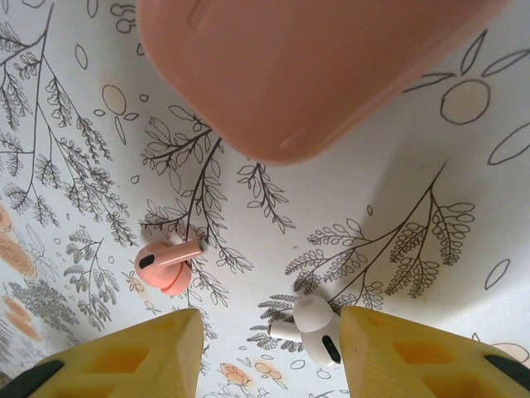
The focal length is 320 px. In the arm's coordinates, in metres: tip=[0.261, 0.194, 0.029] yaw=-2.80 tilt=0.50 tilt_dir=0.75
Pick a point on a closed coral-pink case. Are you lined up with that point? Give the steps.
Closed coral-pink case: pixel (306, 66)
Going straight down, the gripper lands at: (294, 278)
Gap right in the image ≈ 0.003 m
Gap up in the image ≈ 0.068 m
Image right, in the arm's axes = (cos(yaw), sin(yaw)) = (cos(-2.80), sin(-2.80)) = (-0.942, -0.335)
Image up, in the arm's axes = (-sin(yaw), cos(yaw)) = (0.335, -0.942)
Move = gap right × image right + gap up × image up = 0.003 × (-0.942, -0.335) + 0.068 × (0.335, -0.942) = (0.020, -0.065) m
New position = tip + move = (0.261, 0.194) + (0.020, -0.065) = (0.281, 0.129) m
Distance to move = √(0.020² + (-0.065)²) = 0.068 m
Lined up (within 0.02 m)? 0.068 ≥ 0.02, so no
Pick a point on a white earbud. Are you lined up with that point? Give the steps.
White earbud: pixel (315, 326)
Going straight down, the gripper lands at: (294, 278)
Gap right in the image ≈ 0.010 m
Gap up in the image ≈ -0.011 m
Image right, in the arm's axes = (cos(yaw), sin(yaw)) = (cos(-2.80), sin(-2.80)) = (-0.942, -0.335)
Image up, in the arm's axes = (-sin(yaw), cos(yaw)) = (0.335, -0.942)
Move = gap right × image right + gap up × image up = 0.010 × (-0.942, -0.335) + (-0.011) × (0.335, -0.942) = (-0.013, 0.007) m
New position = tip + move = (0.261, 0.194) + (-0.013, 0.007) = (0.248, 0.201) m
Distance to move = √((-0.013)² + 0.007²) = 0.015 m
Lined up (within 0.02 m)? 0.015 < 0.02, so yes
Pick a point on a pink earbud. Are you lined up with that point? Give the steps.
Pink earbud: pixel (166, 264)
Going straight down, the gripper lands at: (294, 278)
Gap right in the image ≈ -0.043 m
Gap up in the image ≈ -0.001 m
Image right, in the arm's axes = (cos(yaw), sin(yaw)) = (cos(-2.80), sin(-2.80)) = (-0.942, -0.335)
Image up, in the arm's axes = (-sin(yaw), cos(yaw)) = (0.335, -0.942)
Move = gap right × image right + gap up × image up = -0.043 × (-0.942, -0.335) + (-0.001) × (0.335, -0.942) = (0.040, 0.015) m
New position = tip + move = (0.261, 0.194) + (0.040, 0.015) = (0.301, 0.209) m
Distance to move = √(0.040² + 0.015²) = 0.043 m
Lined up (within 0.02 m)? 0.043 ≥ 0.02, so no
